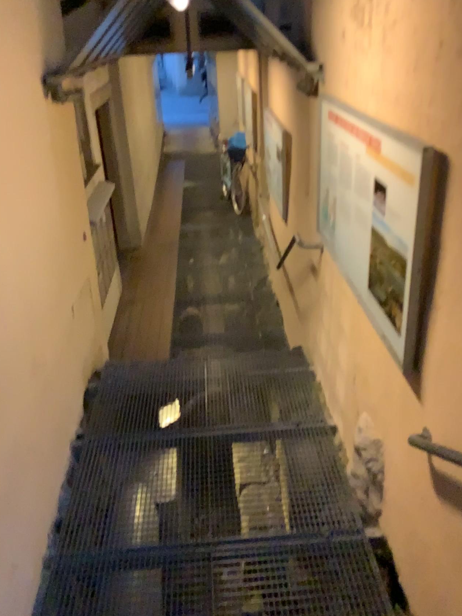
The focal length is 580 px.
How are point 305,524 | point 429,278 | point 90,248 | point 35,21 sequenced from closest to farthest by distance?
point 429,278 → point 305,524 → point 35,21 → point 90,248

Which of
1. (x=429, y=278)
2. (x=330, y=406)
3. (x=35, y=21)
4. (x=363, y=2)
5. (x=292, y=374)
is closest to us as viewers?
(x=429, y=278)

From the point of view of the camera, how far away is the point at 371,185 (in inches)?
102

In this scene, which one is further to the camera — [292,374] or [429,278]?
[292,374]

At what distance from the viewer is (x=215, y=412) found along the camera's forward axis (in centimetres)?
398

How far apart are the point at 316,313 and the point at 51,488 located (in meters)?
2.14

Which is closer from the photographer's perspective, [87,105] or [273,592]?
[273,592]

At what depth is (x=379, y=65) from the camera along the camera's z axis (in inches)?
94.8

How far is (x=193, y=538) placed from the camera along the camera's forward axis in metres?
3.01

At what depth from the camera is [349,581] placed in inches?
107

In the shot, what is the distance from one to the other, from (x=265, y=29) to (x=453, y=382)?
124 inches

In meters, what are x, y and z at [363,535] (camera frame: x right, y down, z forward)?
(0.68, 1.16, 2.96)

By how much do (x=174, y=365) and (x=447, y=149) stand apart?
3126 mm

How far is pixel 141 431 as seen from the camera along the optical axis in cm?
384

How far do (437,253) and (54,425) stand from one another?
2.50 metres

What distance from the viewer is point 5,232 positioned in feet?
9.40

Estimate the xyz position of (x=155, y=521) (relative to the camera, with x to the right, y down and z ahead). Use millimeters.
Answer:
(-406, 1150, 3125)

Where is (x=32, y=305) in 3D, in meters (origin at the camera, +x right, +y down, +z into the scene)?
(-1.10, -0.01, 3.19)

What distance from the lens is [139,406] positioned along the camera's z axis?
13.4ft

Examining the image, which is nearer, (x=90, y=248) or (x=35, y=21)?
(x=35, y=21)

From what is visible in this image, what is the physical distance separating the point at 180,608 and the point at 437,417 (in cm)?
149

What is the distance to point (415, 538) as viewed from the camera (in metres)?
2.39

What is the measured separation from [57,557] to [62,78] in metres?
2.92
